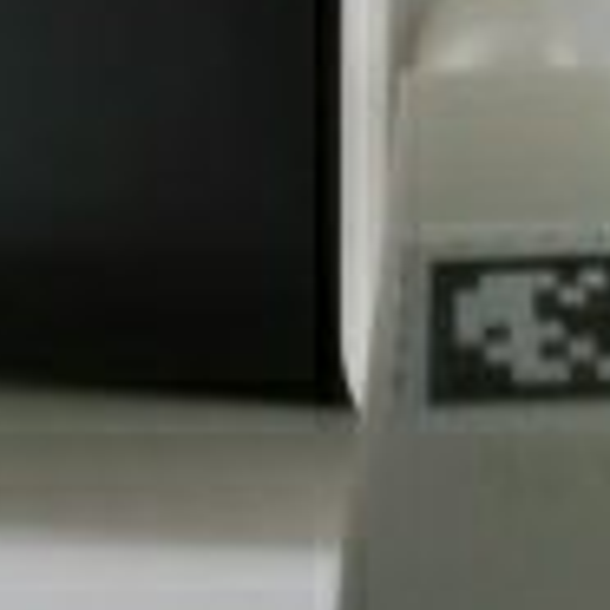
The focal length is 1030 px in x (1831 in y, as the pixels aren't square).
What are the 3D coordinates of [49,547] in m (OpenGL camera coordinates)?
(-0.040, -0.022, -0.173)

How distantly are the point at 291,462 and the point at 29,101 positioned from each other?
0.059 m

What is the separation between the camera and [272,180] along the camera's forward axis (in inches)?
7.56

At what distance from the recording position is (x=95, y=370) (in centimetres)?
20.4

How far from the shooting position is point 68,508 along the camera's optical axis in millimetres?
177

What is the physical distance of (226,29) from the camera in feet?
0.613

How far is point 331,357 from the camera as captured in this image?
198mm

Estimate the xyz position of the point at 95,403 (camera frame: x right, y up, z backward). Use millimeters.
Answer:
(-37, -10, -197)

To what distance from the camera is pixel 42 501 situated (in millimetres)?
178

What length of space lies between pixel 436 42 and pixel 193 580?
2.50 inches

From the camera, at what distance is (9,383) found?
0.673 feet

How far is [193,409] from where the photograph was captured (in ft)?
0.639

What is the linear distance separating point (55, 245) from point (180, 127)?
0.027 metres

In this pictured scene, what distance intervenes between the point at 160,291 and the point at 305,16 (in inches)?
1.59

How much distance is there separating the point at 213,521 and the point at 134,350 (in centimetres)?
3.7

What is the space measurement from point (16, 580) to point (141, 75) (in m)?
0.053

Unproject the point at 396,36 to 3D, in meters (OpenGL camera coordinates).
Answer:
(0.016, 0.027, -0.183)

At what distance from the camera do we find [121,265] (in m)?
0.199
